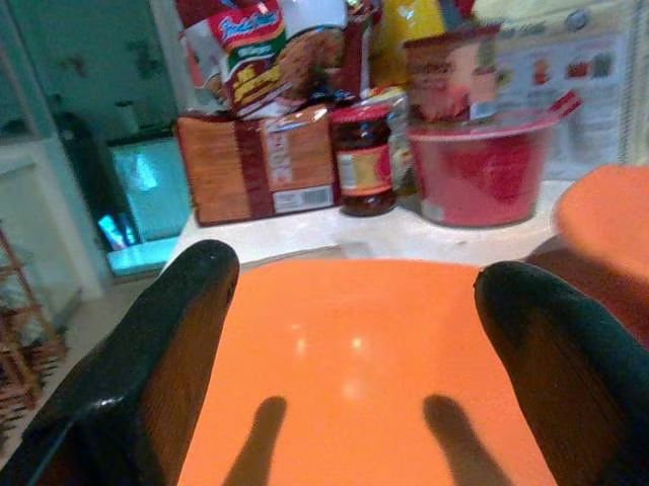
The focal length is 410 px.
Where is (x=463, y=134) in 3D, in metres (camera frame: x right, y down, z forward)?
(0.109, -0.085, 0.327)

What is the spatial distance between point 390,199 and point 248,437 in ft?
1.012

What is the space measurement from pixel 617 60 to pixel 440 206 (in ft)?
0.660

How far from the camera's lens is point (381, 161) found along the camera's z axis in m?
0.411

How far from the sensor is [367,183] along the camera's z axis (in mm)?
417

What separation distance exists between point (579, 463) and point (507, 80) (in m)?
0.438

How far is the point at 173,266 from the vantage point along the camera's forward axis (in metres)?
0.085

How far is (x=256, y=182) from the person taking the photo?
0.451 metres

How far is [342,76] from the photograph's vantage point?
1.392 ft

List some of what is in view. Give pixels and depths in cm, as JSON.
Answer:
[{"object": "plate", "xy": [345, 344], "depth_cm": 21.6}]

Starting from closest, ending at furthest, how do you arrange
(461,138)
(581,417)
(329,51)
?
(581,417) → (461,138) → (329,51)

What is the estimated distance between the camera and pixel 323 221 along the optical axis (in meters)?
0.437

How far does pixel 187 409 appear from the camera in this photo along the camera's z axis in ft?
0.236

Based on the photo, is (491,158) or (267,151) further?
(267,151)

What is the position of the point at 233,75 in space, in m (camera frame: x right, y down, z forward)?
(-0.096, -0.170, 0.420)

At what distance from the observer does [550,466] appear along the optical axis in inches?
3.02

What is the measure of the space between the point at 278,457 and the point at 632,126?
1.418 feet

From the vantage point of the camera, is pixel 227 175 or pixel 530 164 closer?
pixel 530 164
